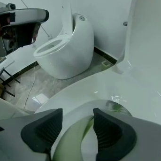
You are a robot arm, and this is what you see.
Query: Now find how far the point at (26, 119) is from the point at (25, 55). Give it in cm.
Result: Around 152.9 centimetres.
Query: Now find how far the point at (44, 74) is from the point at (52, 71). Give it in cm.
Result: Around 40.7 centimetres.
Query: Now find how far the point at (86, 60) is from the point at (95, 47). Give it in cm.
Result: Around 40.4 centimetres.
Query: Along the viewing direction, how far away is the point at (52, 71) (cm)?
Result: The depth is 72.6 centimetres.
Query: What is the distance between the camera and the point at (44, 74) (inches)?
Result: Roughly 40.8 inches.
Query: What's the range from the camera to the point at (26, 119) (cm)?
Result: Estimated at 6.2 centimetres.
